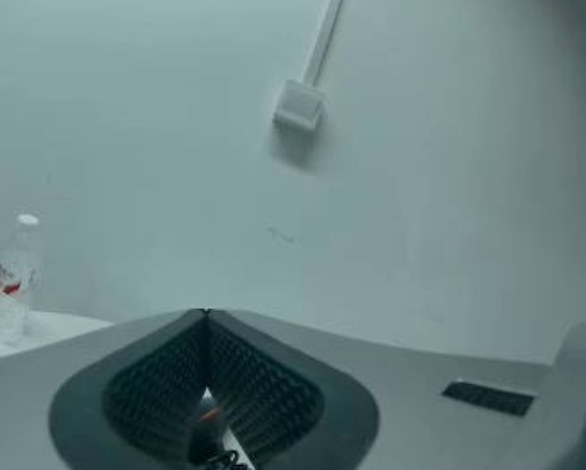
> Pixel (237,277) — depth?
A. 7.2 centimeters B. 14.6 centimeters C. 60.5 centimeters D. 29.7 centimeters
C
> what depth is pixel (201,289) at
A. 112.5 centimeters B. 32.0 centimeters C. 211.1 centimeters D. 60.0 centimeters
D
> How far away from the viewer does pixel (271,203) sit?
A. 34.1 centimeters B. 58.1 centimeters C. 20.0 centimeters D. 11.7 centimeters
B
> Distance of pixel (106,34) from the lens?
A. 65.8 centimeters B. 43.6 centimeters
B
